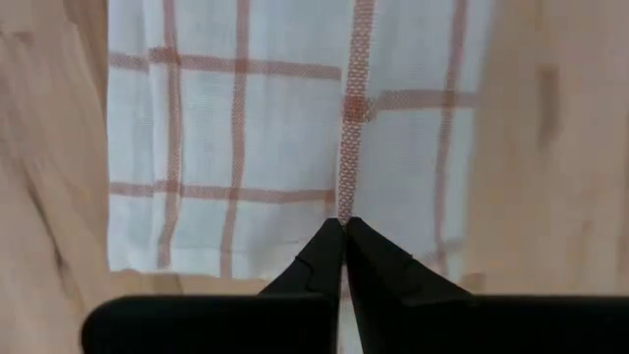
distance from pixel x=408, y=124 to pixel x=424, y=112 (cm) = 1.0
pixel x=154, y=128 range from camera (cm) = 16.4
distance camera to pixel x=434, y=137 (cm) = 16.5
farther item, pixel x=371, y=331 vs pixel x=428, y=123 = pixel x=428, y=123
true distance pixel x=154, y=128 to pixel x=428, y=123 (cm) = 14.1
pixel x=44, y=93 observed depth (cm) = 15.9
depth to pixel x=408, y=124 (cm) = 16.3
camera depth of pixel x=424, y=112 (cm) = 16.1
